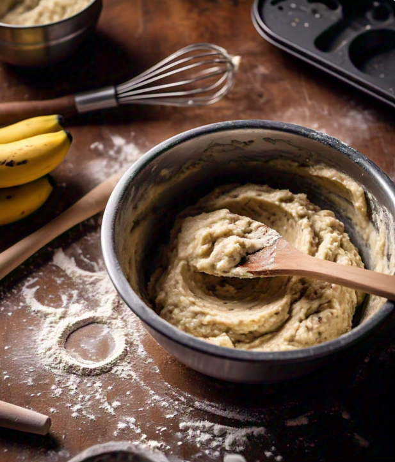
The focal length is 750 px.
What depth would a depth sensor at the camera report for the wire whisk at (163,84) in inches? A rough figure will do.
33 inches

I want to know how far the bowl rim at (188,337) is from the camera. (in inches) A rough figure will do.
21 inches

What's the range from the camera to the banana batter in bowl at (244,295) in inches? A rough figure will do.
25 inches

Which is further off, the point at (114,124) or the point at (347,276)?
The point at (114,124)

depth from camera for the point at (67,190)
(in inches) A rough figure will do.
29 inches

How far off is the point at (386,147) from whoever took this picture in inches? A rough figure will do.
30 inches

